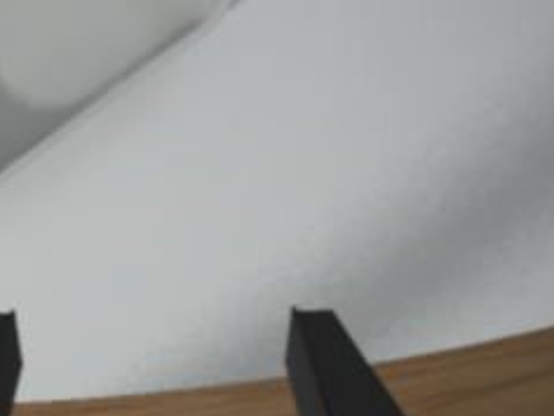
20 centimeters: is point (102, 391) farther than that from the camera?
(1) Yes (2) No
1

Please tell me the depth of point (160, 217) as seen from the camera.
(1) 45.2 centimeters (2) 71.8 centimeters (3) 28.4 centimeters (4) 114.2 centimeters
3

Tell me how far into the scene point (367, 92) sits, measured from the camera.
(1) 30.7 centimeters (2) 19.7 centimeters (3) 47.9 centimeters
1

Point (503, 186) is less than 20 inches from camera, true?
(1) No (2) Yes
2

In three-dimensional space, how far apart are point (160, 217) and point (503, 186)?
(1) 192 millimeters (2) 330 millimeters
1

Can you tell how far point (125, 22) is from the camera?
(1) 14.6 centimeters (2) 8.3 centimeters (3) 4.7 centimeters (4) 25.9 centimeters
4

